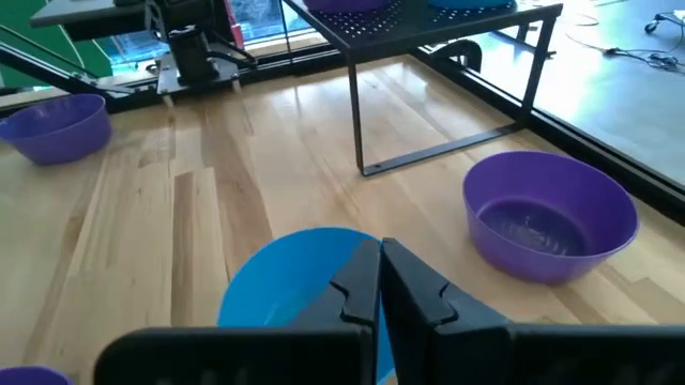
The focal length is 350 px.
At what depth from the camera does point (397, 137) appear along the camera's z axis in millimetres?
421

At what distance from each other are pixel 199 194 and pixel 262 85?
0.27 metres

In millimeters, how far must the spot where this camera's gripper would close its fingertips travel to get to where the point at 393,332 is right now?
29

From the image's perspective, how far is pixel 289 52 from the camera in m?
0.62

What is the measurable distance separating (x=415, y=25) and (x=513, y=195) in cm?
17.6

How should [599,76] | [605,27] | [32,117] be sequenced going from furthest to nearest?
1. [605,27]
2. [599,76]
3. [32,117]

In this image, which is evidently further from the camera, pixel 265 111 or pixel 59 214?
pixel 265 111

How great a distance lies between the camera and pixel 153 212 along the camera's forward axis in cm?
35.1

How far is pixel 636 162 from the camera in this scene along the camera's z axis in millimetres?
323

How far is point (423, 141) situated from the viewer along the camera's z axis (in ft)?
1.34

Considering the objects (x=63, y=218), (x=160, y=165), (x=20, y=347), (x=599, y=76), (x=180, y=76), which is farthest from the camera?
(x=599, y=76)

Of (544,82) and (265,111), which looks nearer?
(265,111)

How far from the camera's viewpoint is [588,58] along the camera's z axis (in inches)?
98.19

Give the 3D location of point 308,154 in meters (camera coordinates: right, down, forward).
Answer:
(-0.047, -0.047, 0.408)

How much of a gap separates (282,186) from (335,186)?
0.187 feet

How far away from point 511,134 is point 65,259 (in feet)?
1.56

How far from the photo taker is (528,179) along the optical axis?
311mm

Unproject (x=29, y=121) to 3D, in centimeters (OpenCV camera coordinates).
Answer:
(-42.6, -9.8, 45.9)

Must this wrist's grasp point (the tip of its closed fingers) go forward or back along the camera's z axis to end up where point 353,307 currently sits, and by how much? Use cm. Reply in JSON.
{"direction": "back", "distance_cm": 4.5}

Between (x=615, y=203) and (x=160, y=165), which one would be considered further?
(x=160, y=165)

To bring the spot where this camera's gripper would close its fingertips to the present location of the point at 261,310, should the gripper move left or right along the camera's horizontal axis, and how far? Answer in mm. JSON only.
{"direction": "left", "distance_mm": 71}

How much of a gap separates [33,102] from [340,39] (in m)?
0.56

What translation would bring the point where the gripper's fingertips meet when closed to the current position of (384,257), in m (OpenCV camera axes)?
(-0.001, -0.002, -0.019)

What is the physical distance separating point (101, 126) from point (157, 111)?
0.303 feet

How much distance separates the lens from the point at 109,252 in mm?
313

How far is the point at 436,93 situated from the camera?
499mm

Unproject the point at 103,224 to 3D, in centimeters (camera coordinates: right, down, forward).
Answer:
(-24.4, 2.9, 34.3)
